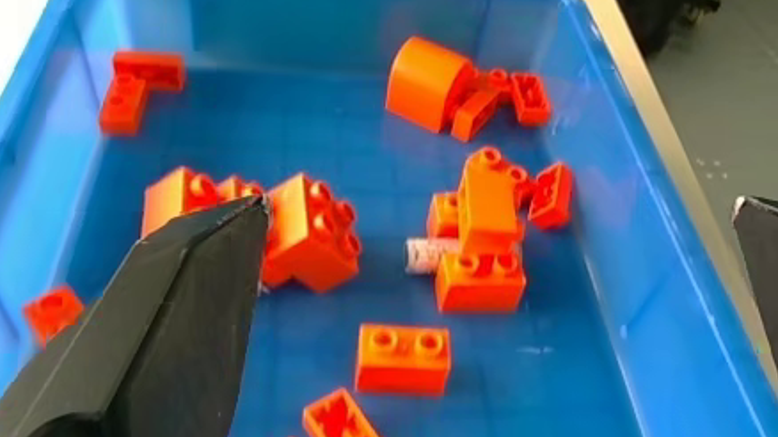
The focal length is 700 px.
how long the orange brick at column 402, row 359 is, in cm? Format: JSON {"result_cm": 3.1}
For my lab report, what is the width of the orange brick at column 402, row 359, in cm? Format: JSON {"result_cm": 2.2}
